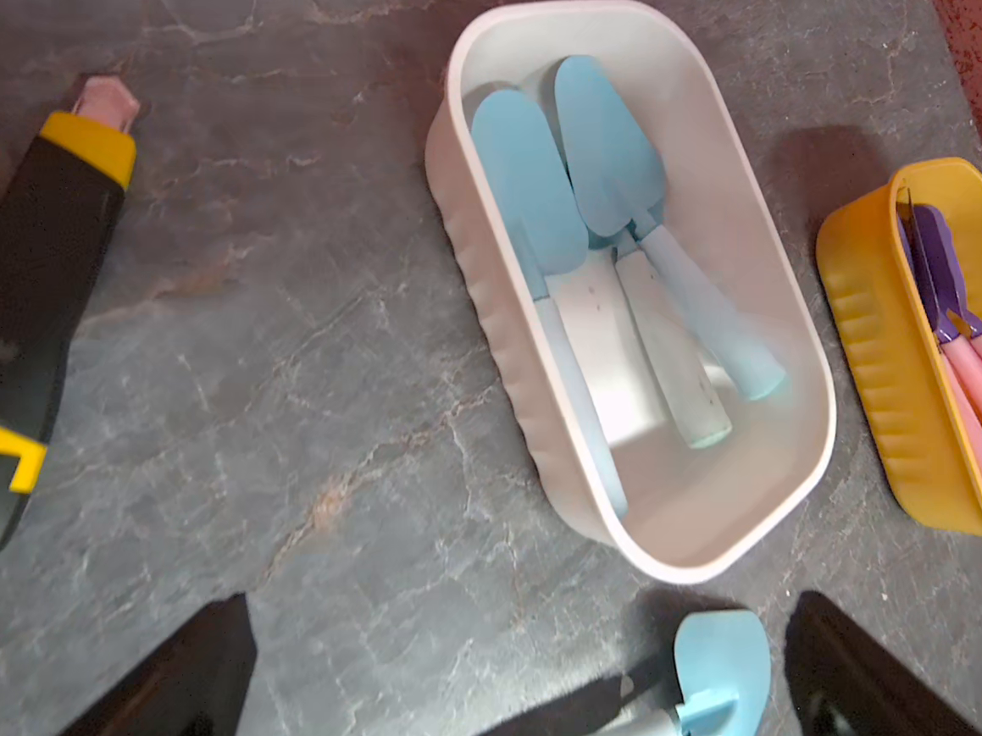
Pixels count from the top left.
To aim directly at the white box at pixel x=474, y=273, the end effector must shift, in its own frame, down.
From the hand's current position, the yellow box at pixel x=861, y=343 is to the right.
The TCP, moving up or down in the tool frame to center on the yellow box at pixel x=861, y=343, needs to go 11.6 cm down.
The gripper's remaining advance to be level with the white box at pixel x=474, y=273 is 17.8 cm.
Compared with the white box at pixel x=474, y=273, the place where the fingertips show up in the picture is lower.
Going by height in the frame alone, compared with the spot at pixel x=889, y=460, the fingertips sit lower.
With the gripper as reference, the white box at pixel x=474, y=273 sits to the left.
